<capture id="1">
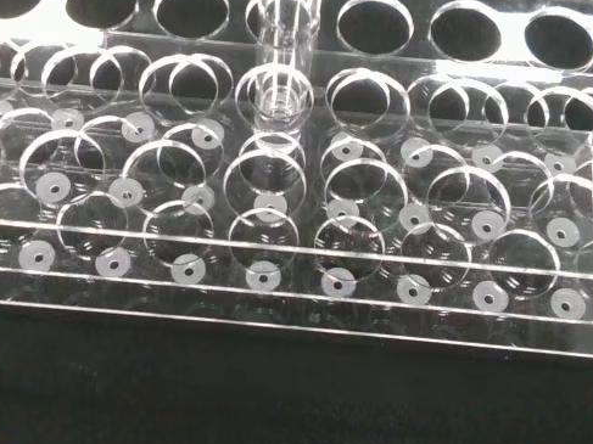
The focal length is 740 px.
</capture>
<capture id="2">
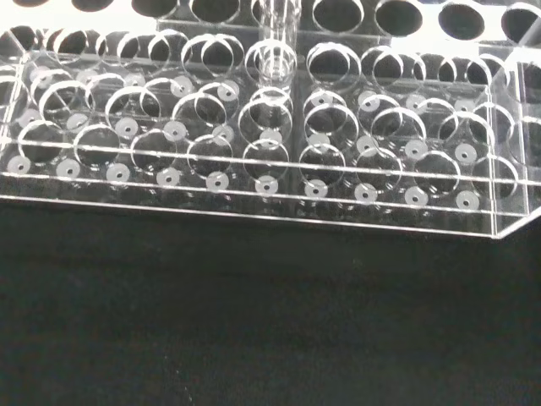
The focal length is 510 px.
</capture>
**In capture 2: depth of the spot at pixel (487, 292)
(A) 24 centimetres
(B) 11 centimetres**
(A)

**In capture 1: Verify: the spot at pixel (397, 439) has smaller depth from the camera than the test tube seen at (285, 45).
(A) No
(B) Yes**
(A)

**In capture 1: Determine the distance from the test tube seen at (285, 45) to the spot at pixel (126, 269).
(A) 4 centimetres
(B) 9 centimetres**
(B)

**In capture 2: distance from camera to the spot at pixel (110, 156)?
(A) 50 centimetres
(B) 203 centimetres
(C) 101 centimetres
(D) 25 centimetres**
(D)

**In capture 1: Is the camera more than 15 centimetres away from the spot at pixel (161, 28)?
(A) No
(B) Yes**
(B)

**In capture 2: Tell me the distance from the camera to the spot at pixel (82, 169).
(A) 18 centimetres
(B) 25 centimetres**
(B)

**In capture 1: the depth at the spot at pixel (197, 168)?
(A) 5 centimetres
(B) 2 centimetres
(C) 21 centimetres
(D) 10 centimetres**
(C)

